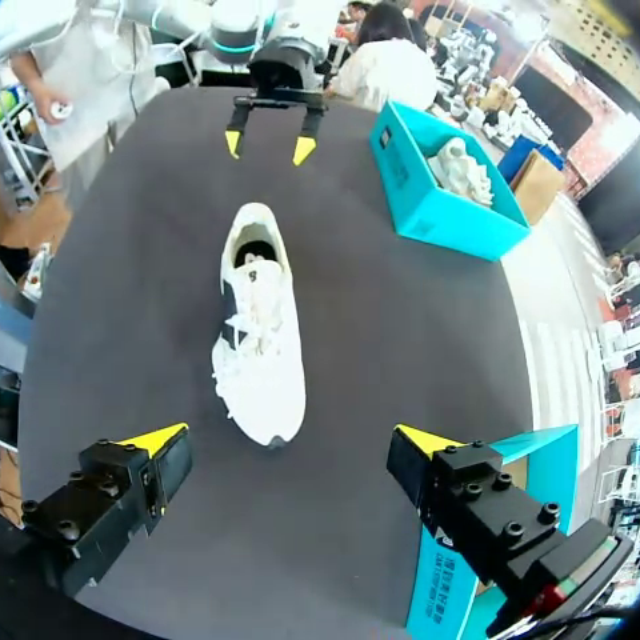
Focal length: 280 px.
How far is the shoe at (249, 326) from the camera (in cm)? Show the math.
Physical size ~ 8.7 cm
Opposite edges: (222, 329), (297, 321)
Apparent size = sqrt((297 - 222)**2 + (329 - 321)**2) = 75 px
Depth = focal length * physical size / apparent size = 280 * 8.7 / 75 = 32.5 cm
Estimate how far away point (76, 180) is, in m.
0.630
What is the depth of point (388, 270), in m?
0.467
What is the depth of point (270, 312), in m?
0.305
